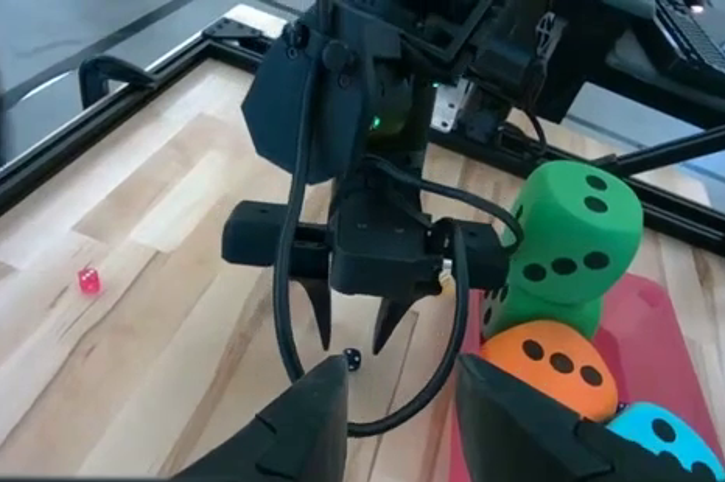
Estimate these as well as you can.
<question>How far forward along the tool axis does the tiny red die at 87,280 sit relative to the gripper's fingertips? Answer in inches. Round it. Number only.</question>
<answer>11</answer>
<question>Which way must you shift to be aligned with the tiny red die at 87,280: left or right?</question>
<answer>left</answer>
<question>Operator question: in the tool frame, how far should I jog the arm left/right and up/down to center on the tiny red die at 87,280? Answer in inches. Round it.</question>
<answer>9 to the left, 3 down</answer>
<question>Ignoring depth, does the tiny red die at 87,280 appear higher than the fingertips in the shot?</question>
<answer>yes</answer>
